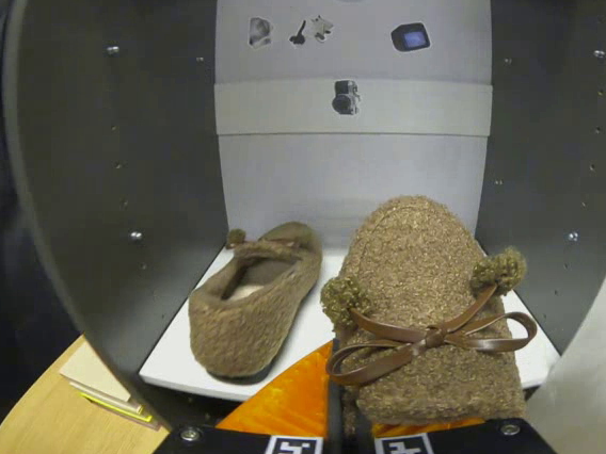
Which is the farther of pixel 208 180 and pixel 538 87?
pixel 208 180

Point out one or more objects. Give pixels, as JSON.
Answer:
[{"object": "light wooden tabletop", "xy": [64, 441]}, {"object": "brown leather bow", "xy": [427, 335]}]

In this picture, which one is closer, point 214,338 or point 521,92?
point 214,338

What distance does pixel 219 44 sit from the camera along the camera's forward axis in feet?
1.23

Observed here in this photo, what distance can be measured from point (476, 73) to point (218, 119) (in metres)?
0.33

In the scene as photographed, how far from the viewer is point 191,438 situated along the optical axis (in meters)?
0.07

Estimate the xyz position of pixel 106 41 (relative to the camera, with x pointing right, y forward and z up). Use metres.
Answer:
(-0.149, 0.188, 0.146)

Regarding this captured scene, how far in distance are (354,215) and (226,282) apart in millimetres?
235

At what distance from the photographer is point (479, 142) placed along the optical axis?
38.5 cm

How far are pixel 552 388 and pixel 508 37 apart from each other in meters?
0.40

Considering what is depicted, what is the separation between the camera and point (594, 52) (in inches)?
5.86

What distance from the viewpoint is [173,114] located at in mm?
311

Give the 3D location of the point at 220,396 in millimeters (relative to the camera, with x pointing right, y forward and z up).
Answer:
(-66, 228, -146)

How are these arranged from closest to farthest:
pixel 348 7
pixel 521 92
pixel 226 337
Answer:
pixel 226 337, pixel 521 92, pixel 348 7

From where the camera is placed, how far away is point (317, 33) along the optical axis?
0.36 meters

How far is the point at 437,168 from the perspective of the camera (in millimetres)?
409

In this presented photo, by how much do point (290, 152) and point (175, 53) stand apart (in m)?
0.20

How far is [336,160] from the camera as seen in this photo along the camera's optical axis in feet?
1.38
